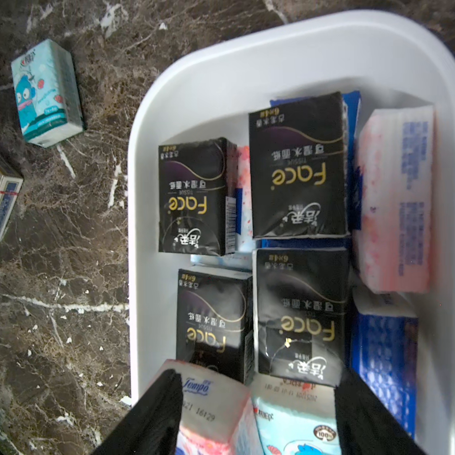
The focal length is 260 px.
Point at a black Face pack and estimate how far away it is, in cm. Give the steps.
Pixel: (298, 133)
Opposite edges: (250, 167), (346, 164)
Size in pixels = sqrt((346 - 250)**2 + (167 - 164)**2) = 96 px
Physical size ~ 4.7 cm
Distance = focal length * physical size / size in pixels = 260 * 4.7 / 96 = 12.7 cm
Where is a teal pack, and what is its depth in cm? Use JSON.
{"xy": [43, 74], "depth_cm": 23.0}
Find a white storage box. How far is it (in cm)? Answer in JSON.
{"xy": [371, 51], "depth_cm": 11.3}
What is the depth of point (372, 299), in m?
0.122
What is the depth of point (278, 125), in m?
0.128
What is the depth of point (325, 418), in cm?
12.5
